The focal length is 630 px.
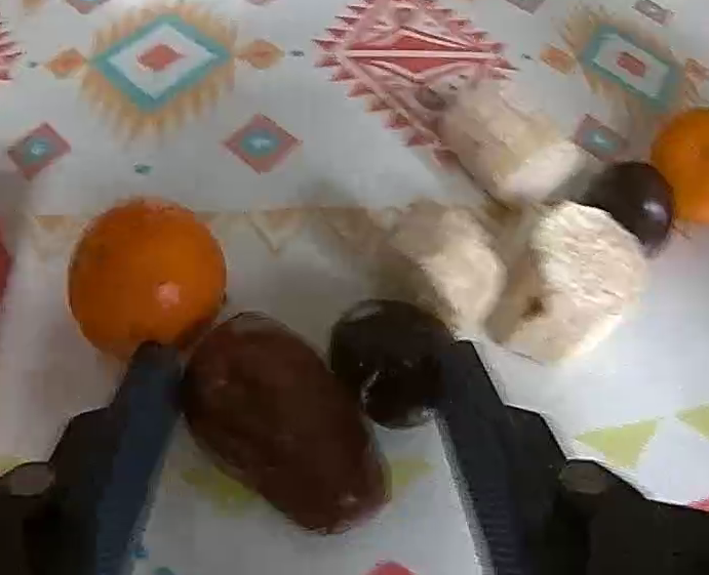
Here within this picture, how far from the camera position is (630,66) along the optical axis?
0.227 metres

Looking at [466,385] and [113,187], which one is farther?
[113,187]

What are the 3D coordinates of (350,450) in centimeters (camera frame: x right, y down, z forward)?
(0.0, 3.1, 11.6)

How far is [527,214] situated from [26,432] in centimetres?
13.4

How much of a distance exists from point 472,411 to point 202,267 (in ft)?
0.199

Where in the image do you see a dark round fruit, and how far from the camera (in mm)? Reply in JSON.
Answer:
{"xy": [393, 358], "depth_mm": 123}

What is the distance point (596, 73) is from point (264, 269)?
0.152 metres

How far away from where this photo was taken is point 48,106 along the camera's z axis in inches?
7.29

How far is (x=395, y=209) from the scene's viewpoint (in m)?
0.175

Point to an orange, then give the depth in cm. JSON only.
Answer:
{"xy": [147, 276], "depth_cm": 11.7}

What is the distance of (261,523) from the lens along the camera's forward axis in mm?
127

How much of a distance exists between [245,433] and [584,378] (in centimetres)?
8.7

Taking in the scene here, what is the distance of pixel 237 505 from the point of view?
128mm

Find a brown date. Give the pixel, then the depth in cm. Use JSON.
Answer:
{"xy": [285, 424], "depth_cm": 11.1}

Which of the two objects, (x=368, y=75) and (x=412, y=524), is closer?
(x=412, y=524)

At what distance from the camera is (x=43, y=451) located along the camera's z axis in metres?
0.128

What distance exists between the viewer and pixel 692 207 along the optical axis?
0.552 ft

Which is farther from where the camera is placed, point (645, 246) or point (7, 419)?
point (645, 246)

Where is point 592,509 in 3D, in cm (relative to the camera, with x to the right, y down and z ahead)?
(3.1, 3.0, 7.5)

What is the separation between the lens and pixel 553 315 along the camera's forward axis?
0.138 metres
